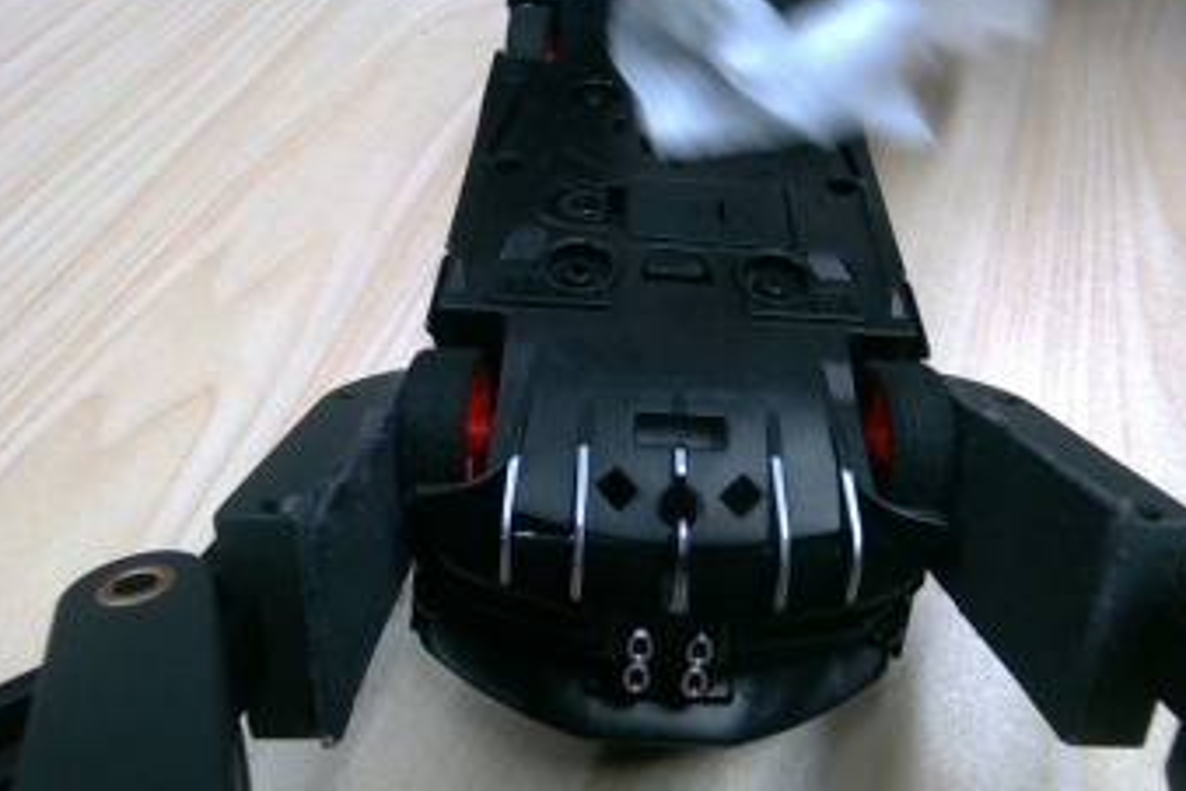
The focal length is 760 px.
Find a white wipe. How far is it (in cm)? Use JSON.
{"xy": [753, 78], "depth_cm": 11.7}
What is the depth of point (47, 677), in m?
0.051
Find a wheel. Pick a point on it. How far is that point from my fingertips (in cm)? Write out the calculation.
Where the fingertips would meet: at (663, 421), depth ≈ 11.4 cm
Wheel: at (904, 393), depth ≈ 8.3 cm
Ahead = object depth - fingertip depth = 8.3 - 11.4 = -3.1 cm
Right of the fingertips ≈ 2.4 cm
Down from the fingertips ≈ -0.5 cm
Straight-line distance = √(ahead² + right² + down²) = √((-3.1)² + 2.4² + (-0.5)²) = 4.0 cm
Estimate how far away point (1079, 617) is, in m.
0.067
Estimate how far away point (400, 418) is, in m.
0.082
